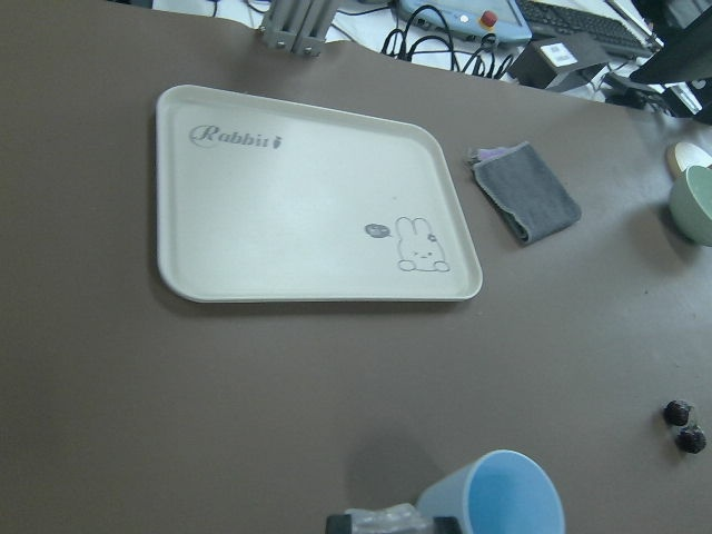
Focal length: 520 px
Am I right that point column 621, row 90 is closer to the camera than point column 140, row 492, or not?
no

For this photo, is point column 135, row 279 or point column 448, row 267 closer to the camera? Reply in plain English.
Point column 135, row 279 is the nearer one.

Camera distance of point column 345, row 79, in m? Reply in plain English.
Looks like 0.602 m.

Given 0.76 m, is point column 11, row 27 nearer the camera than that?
yes

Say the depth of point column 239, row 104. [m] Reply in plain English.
It's roughly 0.509 m from the lens.

